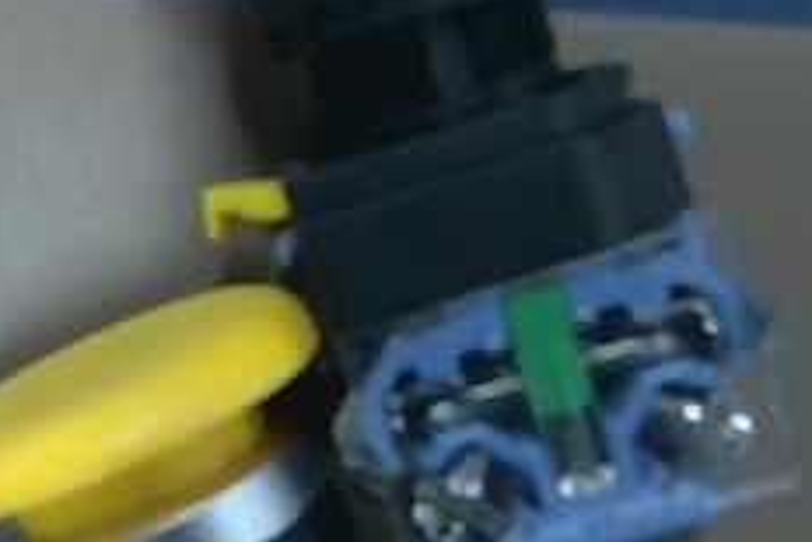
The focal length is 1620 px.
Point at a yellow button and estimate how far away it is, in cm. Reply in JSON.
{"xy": [124, 428], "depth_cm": 13.0}
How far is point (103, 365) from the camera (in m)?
0.137
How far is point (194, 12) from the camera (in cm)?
16.1
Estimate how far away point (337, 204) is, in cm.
13.4
